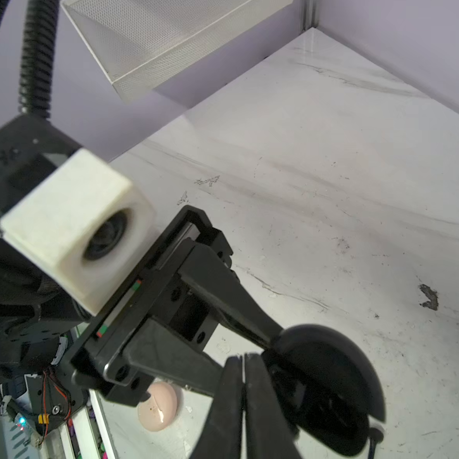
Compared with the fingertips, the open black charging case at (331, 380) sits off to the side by 33 mm to the right.
